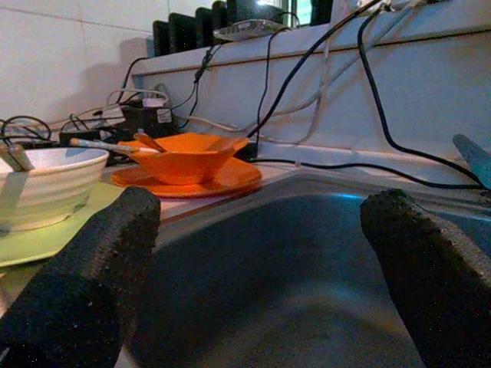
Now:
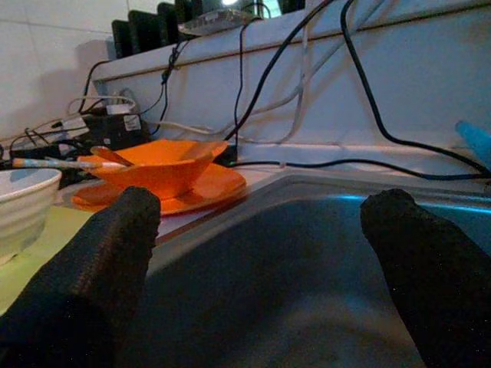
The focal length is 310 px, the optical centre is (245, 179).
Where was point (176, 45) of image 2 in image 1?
[210, 48]
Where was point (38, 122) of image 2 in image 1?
[82, 109]
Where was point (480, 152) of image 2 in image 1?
[472, 163]
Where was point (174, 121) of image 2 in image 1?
[202, 117]
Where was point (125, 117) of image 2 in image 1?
[158, 110]
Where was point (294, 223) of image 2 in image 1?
[301, 215]
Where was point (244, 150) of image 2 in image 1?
[264, 148]
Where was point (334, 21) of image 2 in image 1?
[353, 36]
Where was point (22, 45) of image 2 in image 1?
[74, 40]
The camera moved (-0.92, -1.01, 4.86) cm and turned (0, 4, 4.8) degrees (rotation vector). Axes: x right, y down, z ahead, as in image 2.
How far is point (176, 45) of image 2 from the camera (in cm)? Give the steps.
In image 1: (210, 48)
Lens distortion: small
Corrected for the turn = (210, 48) rotated by (0, -4, -4.8) degrees = (177, 51)
Disparity in y = 51 - 45 = 6 px, too small to triangulate
Estimated depth ≈ 58.7 cm
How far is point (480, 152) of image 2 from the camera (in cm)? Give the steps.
In image 1: (472, 163)
Lens distortion: small
Corrected for the turn = (472, 163) rotated by (0, -4, -4.8) degrees = (438, 147)
Disparity in x = 438 - 480 = -42 px
Pixels from centre = 438 - 245 = 193 px
Depth = (focal length * move right - pixels from centre * move ahead) / disparity = (310 * (-0.92) - 193 * 4.86) / (-42) = (-285.2 - 937.98) / (-42) = -1223.18 / (-42) = 29.1 cm
